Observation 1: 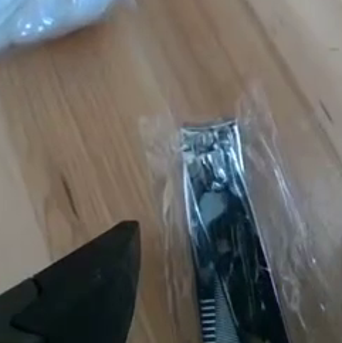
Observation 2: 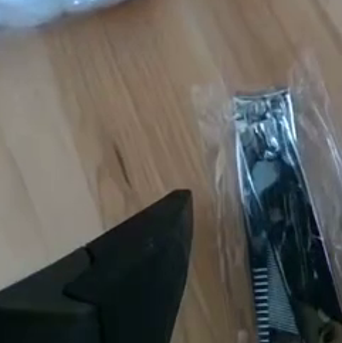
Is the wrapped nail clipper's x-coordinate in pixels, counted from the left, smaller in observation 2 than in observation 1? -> No.
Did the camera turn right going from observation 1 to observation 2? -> No.
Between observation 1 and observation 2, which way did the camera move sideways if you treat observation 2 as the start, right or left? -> Right.
